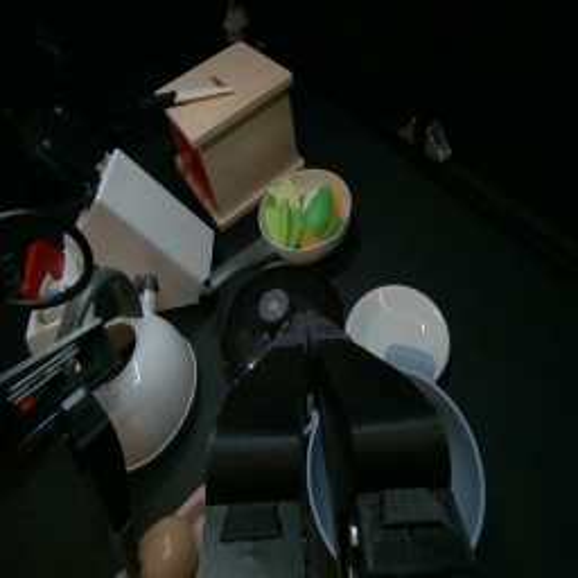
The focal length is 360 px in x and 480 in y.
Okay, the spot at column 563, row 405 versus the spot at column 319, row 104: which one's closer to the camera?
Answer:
spot at column 563, row 405
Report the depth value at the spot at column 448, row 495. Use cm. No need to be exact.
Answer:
7
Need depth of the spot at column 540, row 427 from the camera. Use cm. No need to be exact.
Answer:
29
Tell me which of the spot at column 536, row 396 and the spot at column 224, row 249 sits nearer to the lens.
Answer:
spot at column 536, row 396
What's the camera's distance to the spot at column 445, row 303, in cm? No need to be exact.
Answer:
37
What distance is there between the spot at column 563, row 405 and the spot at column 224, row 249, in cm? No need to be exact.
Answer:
38
